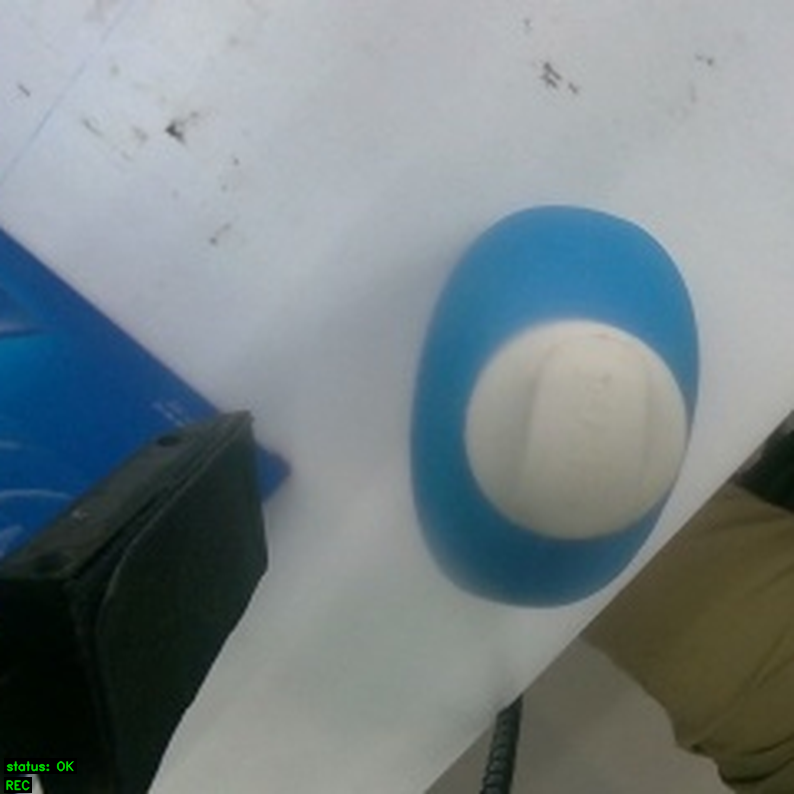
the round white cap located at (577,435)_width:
3.2 cm
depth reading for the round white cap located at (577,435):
9.7 cm
